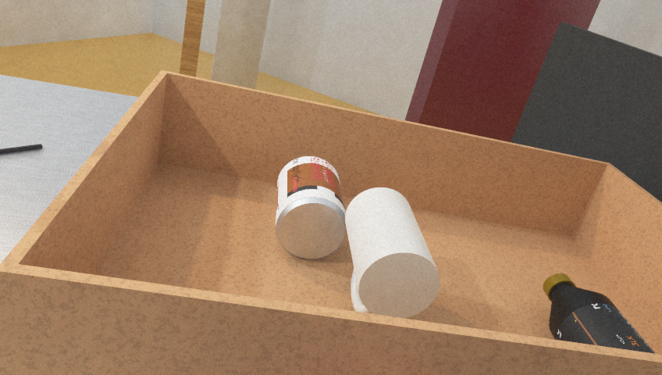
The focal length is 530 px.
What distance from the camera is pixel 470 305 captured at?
21.67 inches

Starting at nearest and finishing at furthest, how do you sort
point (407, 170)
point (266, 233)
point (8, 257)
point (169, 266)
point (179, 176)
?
point (8, 257) → point (169, 266) → point (266, 233) → point (179, 176) → point (407, 170)

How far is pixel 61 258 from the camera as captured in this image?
34.7cm

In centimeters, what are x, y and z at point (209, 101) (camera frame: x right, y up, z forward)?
(-14.6, 10.3, 63.8)

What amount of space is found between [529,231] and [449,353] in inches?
18.92

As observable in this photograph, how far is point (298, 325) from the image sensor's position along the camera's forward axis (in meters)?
0.30

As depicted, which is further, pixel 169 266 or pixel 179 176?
pixel 179 176

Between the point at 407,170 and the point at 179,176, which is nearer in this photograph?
the point at 179,176

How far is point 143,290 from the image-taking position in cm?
28.1

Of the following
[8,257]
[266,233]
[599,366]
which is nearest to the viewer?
[8,257]

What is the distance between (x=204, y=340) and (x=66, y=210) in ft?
0.42

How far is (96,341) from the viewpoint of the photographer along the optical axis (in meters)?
0.29

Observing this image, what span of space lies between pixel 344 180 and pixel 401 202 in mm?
211

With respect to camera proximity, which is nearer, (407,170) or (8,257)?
(8,257)

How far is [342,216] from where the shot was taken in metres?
0.53

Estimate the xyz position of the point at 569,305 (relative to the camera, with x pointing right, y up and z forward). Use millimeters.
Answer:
(225, -111, 499)

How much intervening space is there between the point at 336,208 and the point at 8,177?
1.159 ft

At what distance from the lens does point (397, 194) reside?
50.7cm

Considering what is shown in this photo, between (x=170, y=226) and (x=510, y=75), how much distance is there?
5.769 feet

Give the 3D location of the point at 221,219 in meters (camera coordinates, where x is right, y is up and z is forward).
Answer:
(-0.121, -0.035, 0.585)

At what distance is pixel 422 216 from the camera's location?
709 millimetres

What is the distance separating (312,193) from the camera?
1.733 ft

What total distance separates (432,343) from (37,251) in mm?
234
